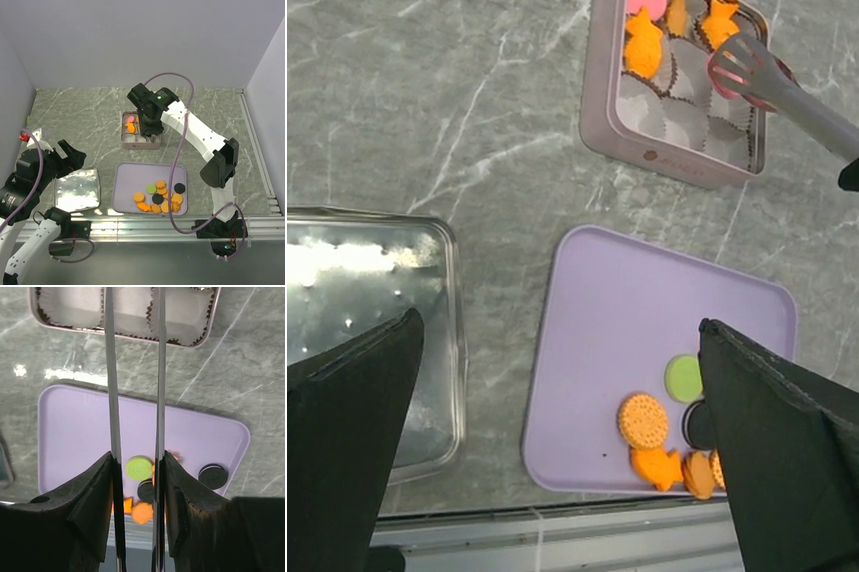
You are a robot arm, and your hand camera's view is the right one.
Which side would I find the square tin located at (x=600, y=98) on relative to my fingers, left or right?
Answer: right
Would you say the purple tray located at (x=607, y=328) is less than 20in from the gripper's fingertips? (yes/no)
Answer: Yes
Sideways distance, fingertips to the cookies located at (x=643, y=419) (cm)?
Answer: 6.0 to the right
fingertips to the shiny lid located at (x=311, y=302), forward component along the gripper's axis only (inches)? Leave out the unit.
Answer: 4.3
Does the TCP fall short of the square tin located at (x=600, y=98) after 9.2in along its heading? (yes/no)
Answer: Yes
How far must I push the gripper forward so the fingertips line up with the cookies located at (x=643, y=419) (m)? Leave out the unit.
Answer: 0.094
